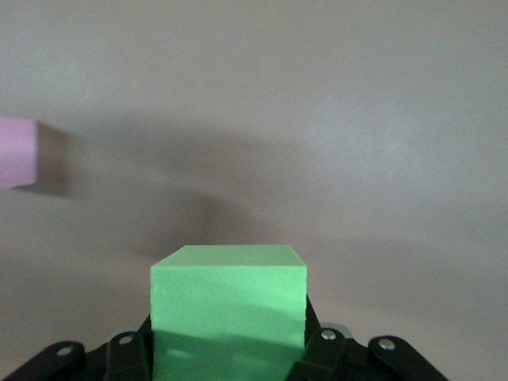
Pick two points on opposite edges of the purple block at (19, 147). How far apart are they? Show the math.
Real span ~ 6.2 cm
Opposite edges: (19, 118), (19, 185)
Span in the image = 185 - 118 = 67 px
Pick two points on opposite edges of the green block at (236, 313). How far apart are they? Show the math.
Real span ~ 5.7 cm
Opposite edges: (151, 313), (304, 313)
Span in the image = 304 - 151 = 153 px
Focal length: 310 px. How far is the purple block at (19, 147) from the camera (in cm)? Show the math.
Depth = focal length * real span / span in the image = 310 * 6.2 / 67 = 28.7 cm
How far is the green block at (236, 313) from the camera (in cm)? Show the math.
Depth = focal length * real span / span in the image = 310 * 5.7 / 153 = 11.5 cm
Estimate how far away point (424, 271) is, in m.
0.29
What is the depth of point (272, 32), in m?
0.27
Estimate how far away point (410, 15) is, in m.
0.26
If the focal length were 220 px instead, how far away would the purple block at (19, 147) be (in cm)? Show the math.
Depth = focal length * real span / span in the image = 220 * 6.2 / 67 = 20.4 cm
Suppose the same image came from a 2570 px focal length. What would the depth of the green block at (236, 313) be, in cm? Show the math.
Depth = focal length * real span / span in the image = 2570 * 5.7 / 153 = 95.7 cm
